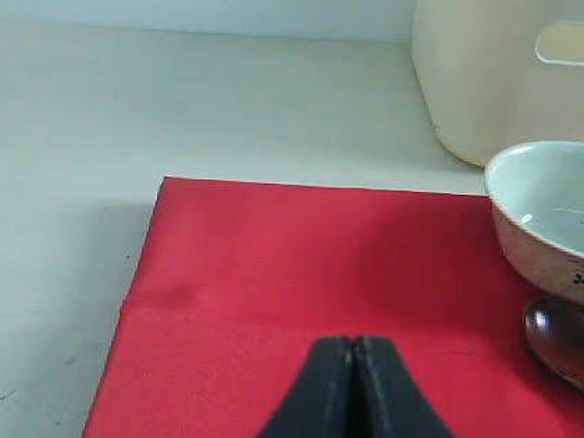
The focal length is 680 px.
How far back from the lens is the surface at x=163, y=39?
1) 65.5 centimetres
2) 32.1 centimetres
1)
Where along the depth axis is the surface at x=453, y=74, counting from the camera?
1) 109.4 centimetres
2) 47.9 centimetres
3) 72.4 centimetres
2)
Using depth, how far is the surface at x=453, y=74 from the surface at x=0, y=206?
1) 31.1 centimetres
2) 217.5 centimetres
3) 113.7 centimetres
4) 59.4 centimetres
1)
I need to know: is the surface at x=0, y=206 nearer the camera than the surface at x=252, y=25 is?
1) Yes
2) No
1)
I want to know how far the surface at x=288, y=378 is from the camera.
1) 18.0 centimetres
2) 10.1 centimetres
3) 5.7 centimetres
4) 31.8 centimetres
4)
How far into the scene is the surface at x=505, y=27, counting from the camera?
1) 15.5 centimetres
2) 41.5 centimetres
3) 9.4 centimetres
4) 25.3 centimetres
2)
